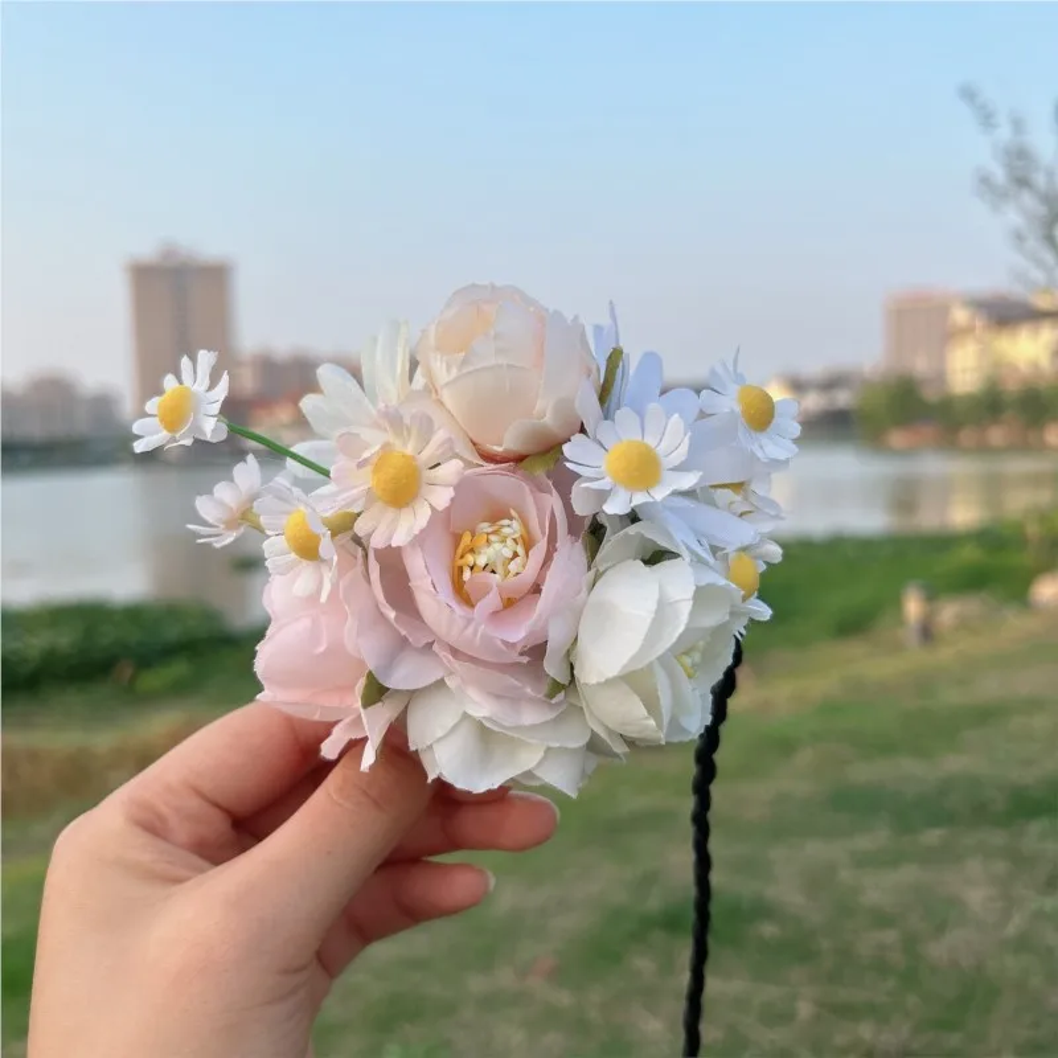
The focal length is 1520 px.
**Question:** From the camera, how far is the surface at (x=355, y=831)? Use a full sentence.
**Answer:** The camera is separated from the surface at (x=355, y=831) by 13.5 in.

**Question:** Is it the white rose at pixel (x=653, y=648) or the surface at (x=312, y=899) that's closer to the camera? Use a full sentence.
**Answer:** Of the surface at (x=312, y=899) and the white rose at pixel (x=653, y=648), the one nearer the lens is the white rose at pixel (x=653, y=648).

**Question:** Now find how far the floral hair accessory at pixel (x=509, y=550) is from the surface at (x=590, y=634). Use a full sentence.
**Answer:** The Euclidean distance from the surface at (x=590, y=634) to the floral hair accessory at pixel (x=509, y=550) measures 0.9 in.

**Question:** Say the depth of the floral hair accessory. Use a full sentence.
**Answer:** The distance from the camera to the floral hair accessory comes out to 11.8 in.

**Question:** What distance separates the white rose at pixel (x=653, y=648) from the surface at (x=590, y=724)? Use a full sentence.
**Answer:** The real-world distance between the white rose at pixel (x=653, y=648) and the surface at (x=590, y=724) is approximately 1.0 in.

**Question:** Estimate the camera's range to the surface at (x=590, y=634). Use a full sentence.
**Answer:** The photo places the surface at (x=590, y=634) at a depth of 11.7 in.

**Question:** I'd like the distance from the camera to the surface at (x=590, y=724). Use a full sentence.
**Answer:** The surface at (x=590, y=724) has a depth from the camera of 12.0 in.

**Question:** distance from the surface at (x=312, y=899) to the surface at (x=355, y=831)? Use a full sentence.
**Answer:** A string stretched from the surface at (x=312, y=899) to the surface at (x=355, y=831) would measure 0.7 in.

